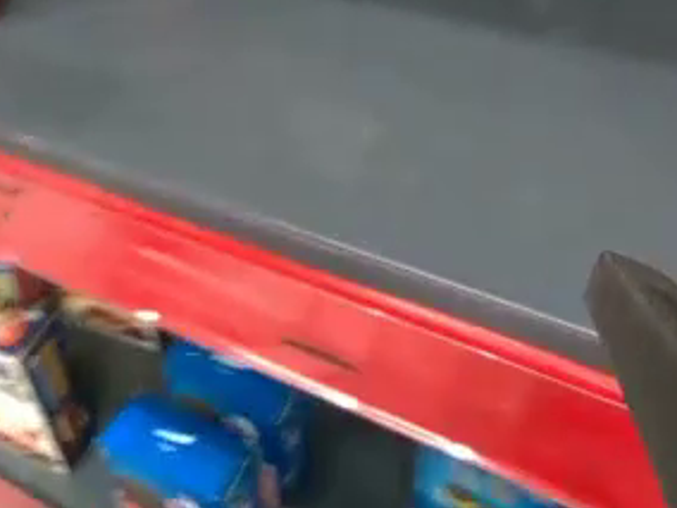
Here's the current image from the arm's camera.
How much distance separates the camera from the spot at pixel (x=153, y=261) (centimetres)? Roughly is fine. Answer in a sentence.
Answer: The z-distance from the camera to the spot at pixel (x=153, y=261) is 25 centimetres.
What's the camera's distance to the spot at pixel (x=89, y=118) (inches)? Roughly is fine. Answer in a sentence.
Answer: From the viewpoint of this photo, the spot at pixel (x=89, y=118) is 11 inches away.
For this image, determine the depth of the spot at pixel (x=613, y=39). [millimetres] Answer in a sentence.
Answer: The distance from the camera to the spot at pixel (x=613, y=39) is 309 millimetres.
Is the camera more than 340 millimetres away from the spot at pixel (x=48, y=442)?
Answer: yes
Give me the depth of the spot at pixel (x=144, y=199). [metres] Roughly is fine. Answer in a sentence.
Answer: From the viewpoint of this photo, the spot at pixel (x=144, y=199) is 0.26 metres away.
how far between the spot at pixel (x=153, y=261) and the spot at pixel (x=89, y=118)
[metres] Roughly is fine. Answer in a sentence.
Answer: distance from the spot at pixel (x=153, y=261) to the spot at pixel (x=89, y=118) is roughly 0.07 metres
